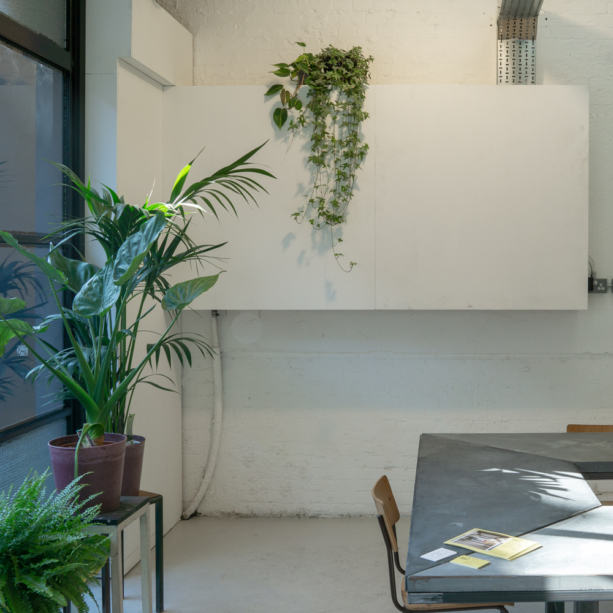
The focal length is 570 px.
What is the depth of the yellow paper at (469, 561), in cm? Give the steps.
Endpoints: (450, 561), (489, 562)
Physical span ≈ 10.9 cm
Span in pixels = √((489 - 450)² + (562 - 561)²) = 39 px
Depth = focal length · physical span / span in pixels = 570 · 10.9 / 39 = 159.3 cm
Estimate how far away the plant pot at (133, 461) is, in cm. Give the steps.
Endpoints: (136, 435), (129, 495)
Physical span ≈ 27.6 cm
Span in pixels = √((136 - 129)² + (495 - 435)²) = 60 px
Depth = focal length · physical span / span in pixels = 570 · 27.6 / 60 = 262.2 cm
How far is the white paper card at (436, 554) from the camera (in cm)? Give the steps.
Endpoints: (420, 556), (456, 551)
Physical span ≈ 10.6 cm
Span in pixels = √((456 - 420)² + (556 - 551)²) = 36 px
Depth = focal length · physical span / span in pixels = 570 · 10.6 / 36 = 167.8 cm
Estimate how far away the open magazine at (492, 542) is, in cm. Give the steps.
Endpoints: (444, 542), (540, 545)
Physical span ≈ 28.4 cm
Span in pixels = √((540 - 444)² + (545 - 542)²) = 96 px
Depth = focal length · physical span / span in pixels = 570 · 28.4 / 96 = 168.6 cm
